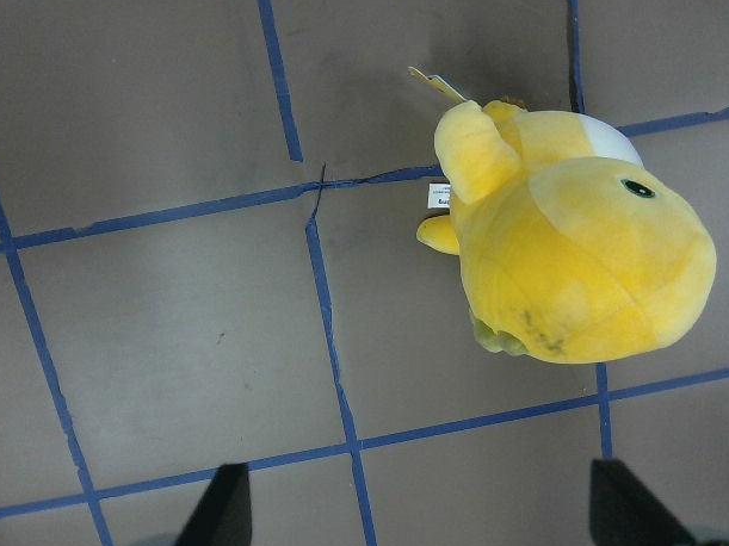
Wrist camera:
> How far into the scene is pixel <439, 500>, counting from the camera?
I'd say 20.4 in.
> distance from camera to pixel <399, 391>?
About 19.5 in.
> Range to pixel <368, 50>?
About 17.1 in from the camera.
